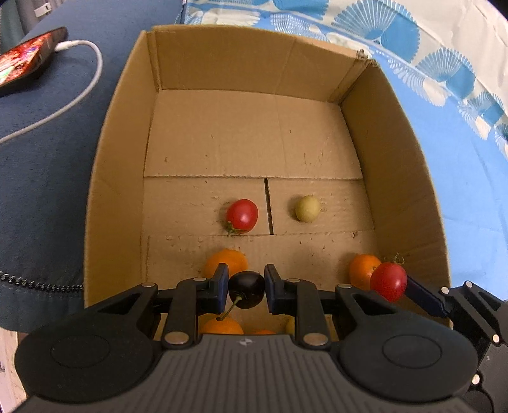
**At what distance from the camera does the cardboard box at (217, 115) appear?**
Roughly 0.275 m from the viewpoint.

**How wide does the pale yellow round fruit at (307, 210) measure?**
Probably around 0.026 m.

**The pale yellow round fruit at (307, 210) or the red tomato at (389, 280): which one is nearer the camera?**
The nearer one is the red tomato.

